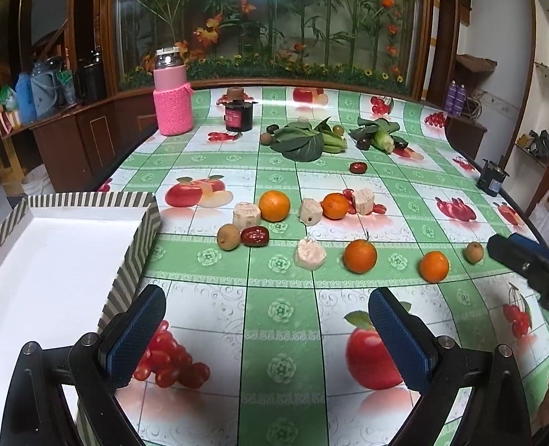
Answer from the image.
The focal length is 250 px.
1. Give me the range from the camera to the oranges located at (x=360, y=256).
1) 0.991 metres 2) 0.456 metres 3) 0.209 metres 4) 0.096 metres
3
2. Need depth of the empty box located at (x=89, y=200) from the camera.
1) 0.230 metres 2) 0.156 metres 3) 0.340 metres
1
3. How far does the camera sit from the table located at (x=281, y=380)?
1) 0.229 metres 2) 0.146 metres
2
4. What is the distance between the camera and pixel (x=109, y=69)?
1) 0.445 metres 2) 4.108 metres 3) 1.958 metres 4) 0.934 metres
4
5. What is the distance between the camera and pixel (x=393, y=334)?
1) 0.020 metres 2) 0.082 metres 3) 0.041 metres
2
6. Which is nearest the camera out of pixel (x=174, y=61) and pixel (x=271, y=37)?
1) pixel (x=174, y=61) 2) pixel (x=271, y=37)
1
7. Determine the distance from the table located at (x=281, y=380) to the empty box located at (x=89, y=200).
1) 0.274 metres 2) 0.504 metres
1
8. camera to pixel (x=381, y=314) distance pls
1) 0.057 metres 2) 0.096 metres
2
